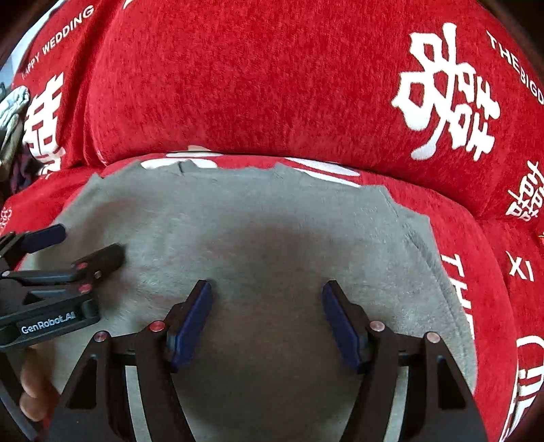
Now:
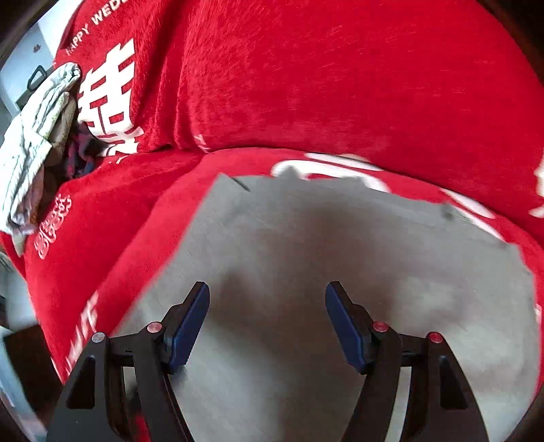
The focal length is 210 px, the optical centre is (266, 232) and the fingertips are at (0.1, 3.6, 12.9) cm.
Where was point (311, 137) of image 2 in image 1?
[159, 139]
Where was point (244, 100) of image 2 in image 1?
[116, 118]
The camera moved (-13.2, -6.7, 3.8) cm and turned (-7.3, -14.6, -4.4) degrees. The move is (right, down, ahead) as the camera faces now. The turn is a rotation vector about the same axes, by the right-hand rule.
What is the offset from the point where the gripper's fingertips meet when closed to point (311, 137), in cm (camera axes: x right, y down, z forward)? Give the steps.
In image 1: (159, 139)
Lens distortion: too large to triangulate
Depth ≈ 23.0 cm
Right of the camera ≈ 5.4 cm
Down from the camera ≈ -11.4 cm
Offset = (right, down, depth) − fingertips = (5.4, -11.4, 23.0) − (0.1, 3.6, 12.9) = (5.3, -15.0, 10.1) cm
Between the fingers? no
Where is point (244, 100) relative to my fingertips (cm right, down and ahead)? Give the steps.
In image 1: (116, 118)
Lens distortion: too large to triangulate
Depth ≈ 21.5 cm
Right of the camera ≈ -2.7 cm
Down from the camera ≈ -15.9 cm
Offset = (right, down, depth) − fingertips = (-2.7, -15.9, 21.5) − (0.1, 3.6, 12.9) = (-2.8, -19.5, 8.6) cm
Between the fingers? no
